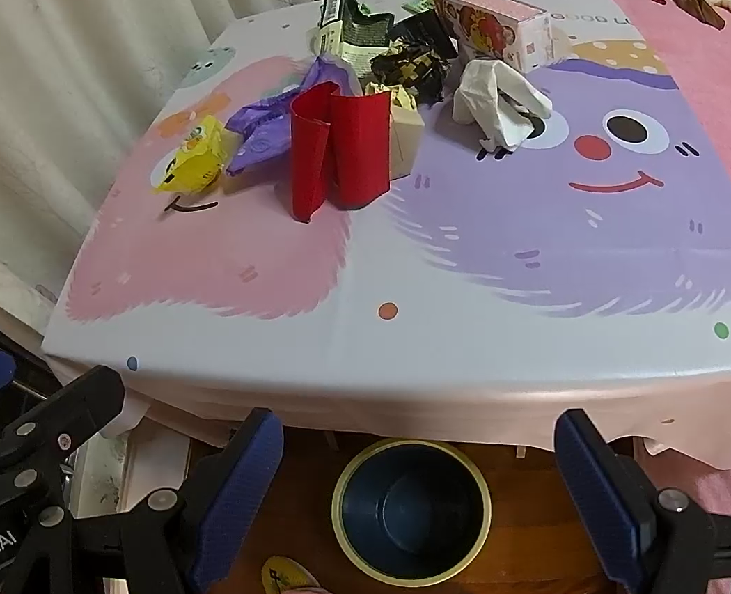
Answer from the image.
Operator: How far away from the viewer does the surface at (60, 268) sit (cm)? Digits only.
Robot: 47.7
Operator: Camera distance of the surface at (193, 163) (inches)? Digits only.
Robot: 13.6
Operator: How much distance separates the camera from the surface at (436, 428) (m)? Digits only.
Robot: 0.299
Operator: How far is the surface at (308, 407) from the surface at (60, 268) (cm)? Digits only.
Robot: 43.6
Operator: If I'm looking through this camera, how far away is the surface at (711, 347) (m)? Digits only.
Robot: 0.211
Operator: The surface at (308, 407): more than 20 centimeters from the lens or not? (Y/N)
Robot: Y
